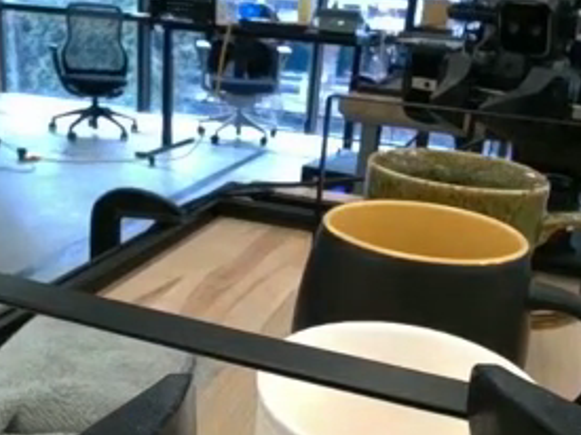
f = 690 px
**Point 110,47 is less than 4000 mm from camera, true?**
No.

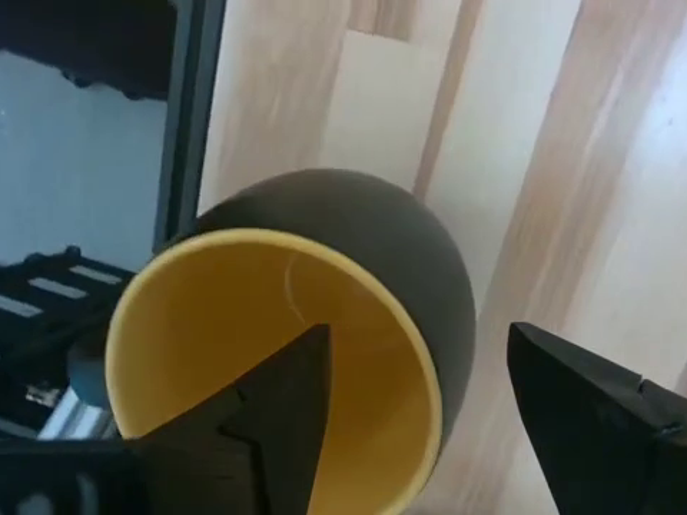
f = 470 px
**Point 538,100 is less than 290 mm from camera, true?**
Yes.

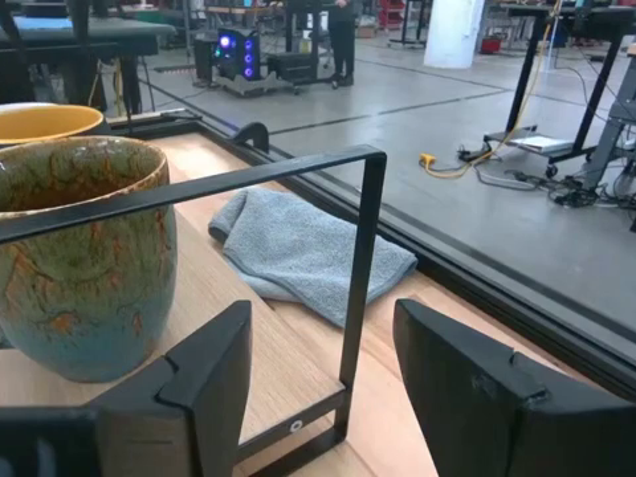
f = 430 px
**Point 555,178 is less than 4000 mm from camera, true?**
Yes.

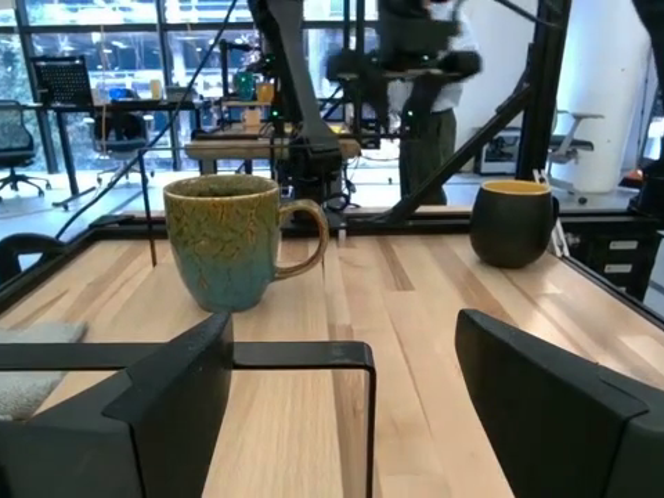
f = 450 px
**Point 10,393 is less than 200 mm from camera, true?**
No.

